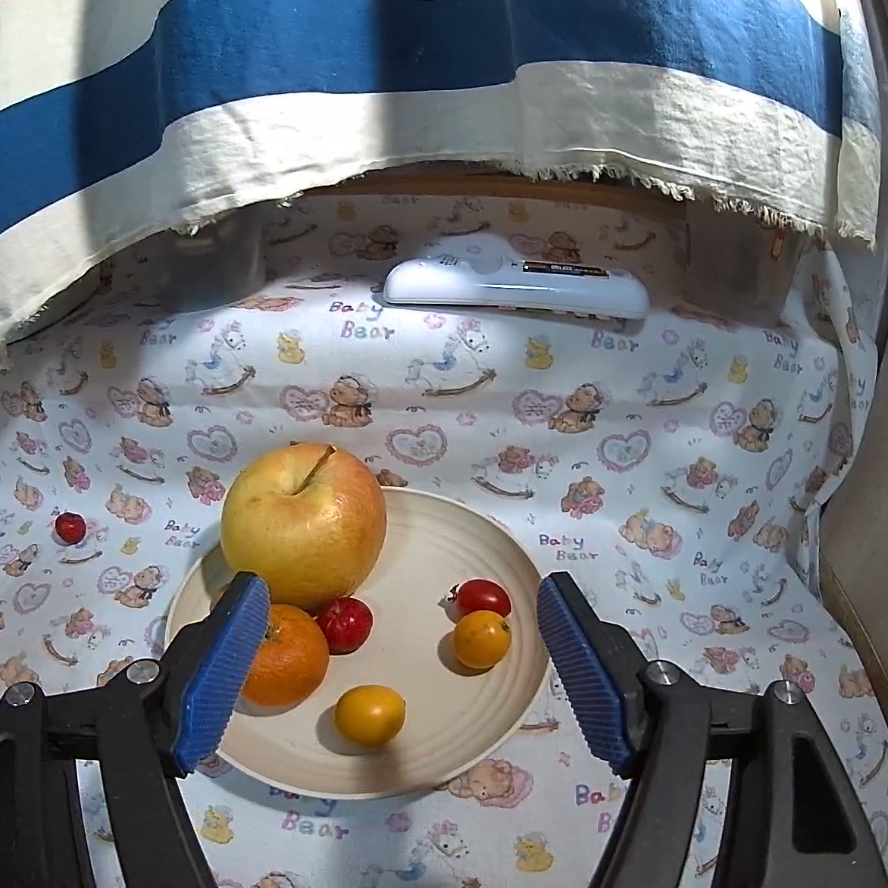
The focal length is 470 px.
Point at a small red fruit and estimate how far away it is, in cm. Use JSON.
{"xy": [345, 625], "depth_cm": 21.1}
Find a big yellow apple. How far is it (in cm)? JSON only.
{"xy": [304, 525], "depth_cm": 20.4}
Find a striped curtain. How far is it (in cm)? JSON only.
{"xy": [329, 59], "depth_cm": 15.3}
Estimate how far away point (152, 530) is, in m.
0.306
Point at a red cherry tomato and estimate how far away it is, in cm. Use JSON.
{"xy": [482, 598], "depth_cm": 22.5}
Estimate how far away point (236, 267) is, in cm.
26.4
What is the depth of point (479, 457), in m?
0.281
